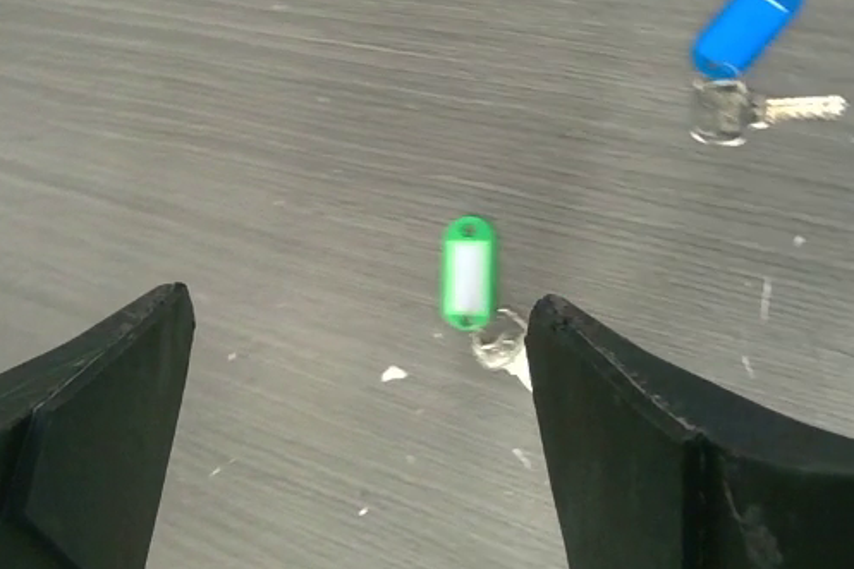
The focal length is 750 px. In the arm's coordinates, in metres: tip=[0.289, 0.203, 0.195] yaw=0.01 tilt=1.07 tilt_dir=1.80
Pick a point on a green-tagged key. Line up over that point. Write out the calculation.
Green-tagged key: at (468, 246)
Going straight down, the gripper lands at: (516, 322)
Gap right in the picture ≈ -0.019 m
Gap up in the picture ≈ 0.032 m
Picture right, in the arm's axes = (cos(yaw), sin(yaw)) = (cos(0.01), sin(0.01)) = (1.000, 0.010)
Picture up, in the arm's axes = (-sin(yaw), cos(yaw)) = (-0.010, 1.000)
Move = gap right × picture right + gap up × picture up = -0.019 × (1.000, 0.010) + 0.032 × (-0.010, 1.000) = (-0.019, 0.032) m
Target = tip + move = (0.289, 0.203) + (-0.019, 0.032) = (0.270, 0.235) m
Length of the move = √((-0.019)² + 0.032²) = 0.037 m
Lined up before the move (within 0.02 m)? 0.037 ≥ 0.02, so no
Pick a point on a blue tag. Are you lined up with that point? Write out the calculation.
Blue tag: at (767, 4)
Going straight down, the gripper lands at: (516, 322)
Gap right in the picture ≈ 0.102 m
Gap up in the picture ≈ 0.119 m
Picture right, in the arm's axes = (cos(yaw), sin(yaw)) = (cos(0.01), sin(0.01)) = (1.000, 0.010)
Picture up, in the arm's axes = (-sin(yaw), cos(yaw)) = (-0.010, 1.000)
Move = gap right × picture right + gap up × picture up = 0.102 × (1.000, 0.010) + 0.119 × (-0.010, 1.000) = (0.101, 0.120) m
Target = tip + move = (0.289, 0.203) + (0.101, 0.120) = (0.390, 0.323) m
Length of the move = √(0.101² + 0.120²) = 0.157 m
Lined up (within 0.02 m)? 0.157 ≥ 0.02, so no
